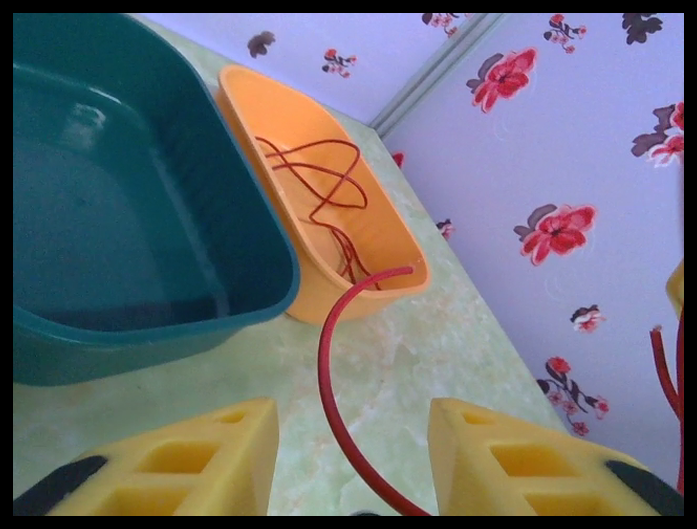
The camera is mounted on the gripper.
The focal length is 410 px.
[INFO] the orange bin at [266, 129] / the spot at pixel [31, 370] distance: 33 cm
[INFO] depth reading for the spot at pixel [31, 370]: 16 cm
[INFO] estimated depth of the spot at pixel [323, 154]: 46 cm
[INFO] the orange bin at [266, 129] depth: 43 cm
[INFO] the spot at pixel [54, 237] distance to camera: 22 cm
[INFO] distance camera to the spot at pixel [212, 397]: 24 cm
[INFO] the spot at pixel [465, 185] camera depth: 73 cm
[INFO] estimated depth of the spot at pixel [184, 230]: 29 cm
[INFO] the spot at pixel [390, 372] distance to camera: 36 cm
